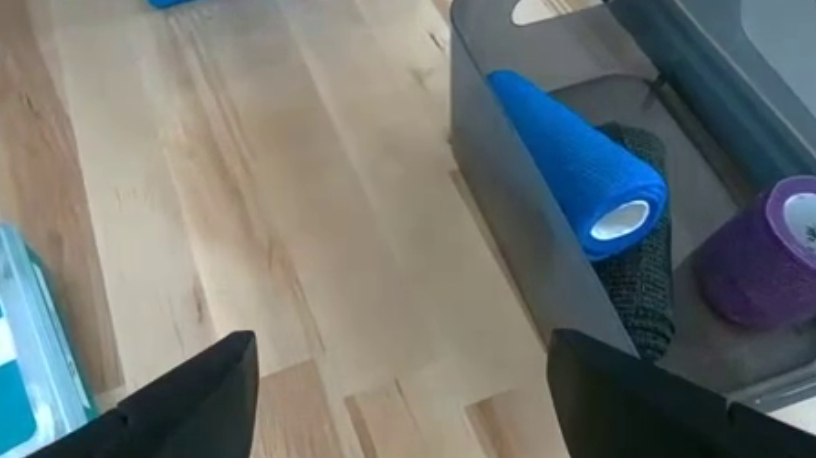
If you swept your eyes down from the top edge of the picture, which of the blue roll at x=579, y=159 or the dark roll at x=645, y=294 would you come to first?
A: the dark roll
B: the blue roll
B
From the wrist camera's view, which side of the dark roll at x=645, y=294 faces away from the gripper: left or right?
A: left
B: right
B
